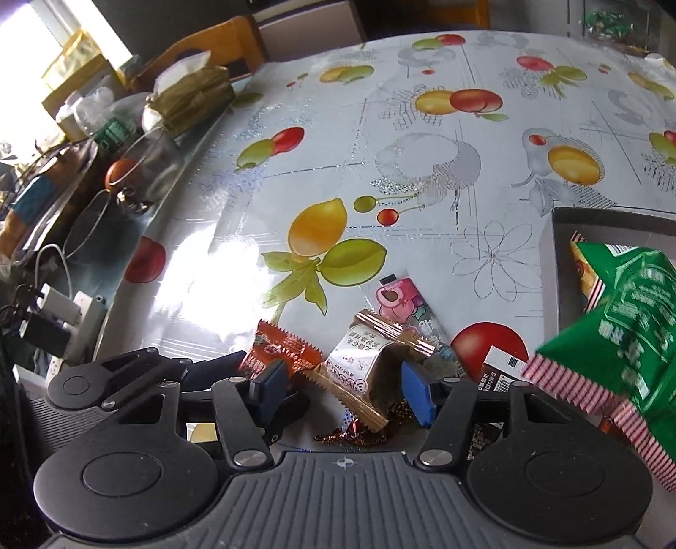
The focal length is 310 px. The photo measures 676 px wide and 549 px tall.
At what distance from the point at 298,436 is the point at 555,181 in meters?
0.282

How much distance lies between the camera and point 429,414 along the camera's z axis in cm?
9.4

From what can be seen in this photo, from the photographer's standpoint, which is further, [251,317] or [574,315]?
[251,317]

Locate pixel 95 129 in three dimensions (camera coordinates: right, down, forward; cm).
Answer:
(-50.0, -32.2, 42.0)

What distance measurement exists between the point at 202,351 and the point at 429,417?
0.695 feet

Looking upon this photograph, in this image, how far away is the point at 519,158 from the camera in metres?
0.233

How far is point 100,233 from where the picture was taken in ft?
1.133

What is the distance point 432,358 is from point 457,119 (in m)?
0.247

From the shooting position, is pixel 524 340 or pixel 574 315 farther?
pixel 524 340

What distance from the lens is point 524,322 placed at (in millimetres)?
177

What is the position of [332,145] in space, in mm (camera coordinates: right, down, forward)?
(-13, -156, 314)

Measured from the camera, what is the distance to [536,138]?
0.238 m

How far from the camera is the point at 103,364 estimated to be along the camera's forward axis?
0.494ft

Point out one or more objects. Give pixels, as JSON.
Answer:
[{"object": "window", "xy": [55, 38]}]

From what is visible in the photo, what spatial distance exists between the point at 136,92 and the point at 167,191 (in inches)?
23.18

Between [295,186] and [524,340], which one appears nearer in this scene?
[524,340]

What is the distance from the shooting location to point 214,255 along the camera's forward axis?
0.291 meters

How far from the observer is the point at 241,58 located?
20.05 inches
